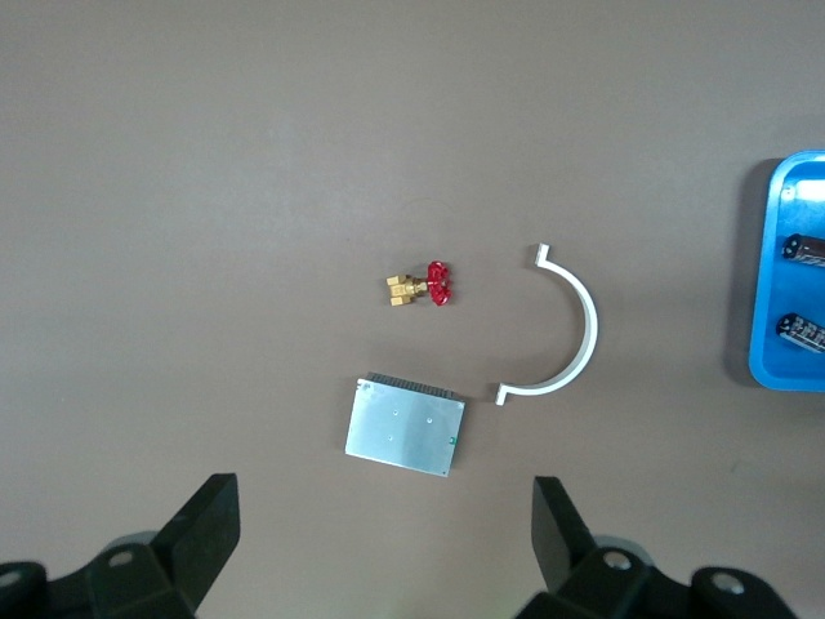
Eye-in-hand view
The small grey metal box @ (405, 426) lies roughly 0.446 m from the fingertips.
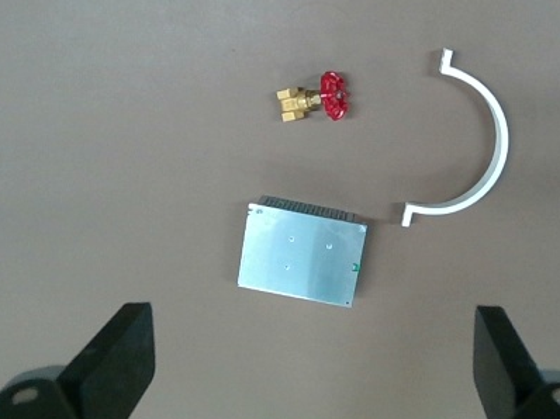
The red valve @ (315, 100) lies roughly 0.431 m from the fingertips.
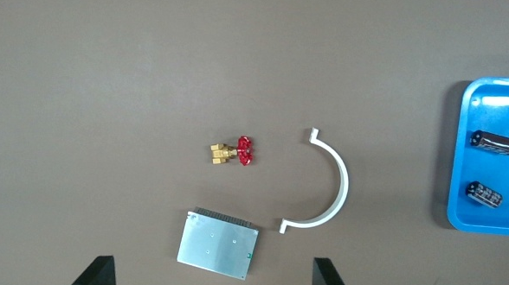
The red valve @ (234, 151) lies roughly 0.440 m from the fingertips.
